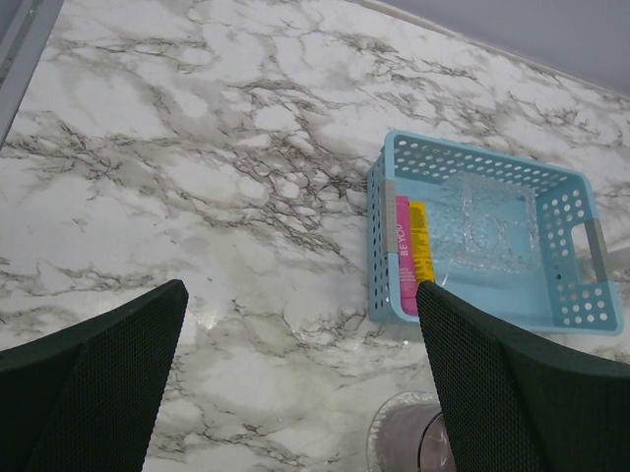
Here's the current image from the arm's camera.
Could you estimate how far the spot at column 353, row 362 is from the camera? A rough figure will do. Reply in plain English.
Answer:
The z-distance from the camera to the spot at column 353, row 362 is 16 inches.
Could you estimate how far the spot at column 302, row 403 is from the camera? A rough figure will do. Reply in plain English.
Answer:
The z-distance from the camera to the spot at column 302, row 403 is 15 inches.
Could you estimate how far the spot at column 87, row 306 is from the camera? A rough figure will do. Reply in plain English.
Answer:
The z-distance from the camera to the spot at column 87, row 306 is 14 inches.
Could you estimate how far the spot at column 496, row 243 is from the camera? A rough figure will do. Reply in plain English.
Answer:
The z-distance from the camera to the spot at column 496, row 243 is 20 inches.
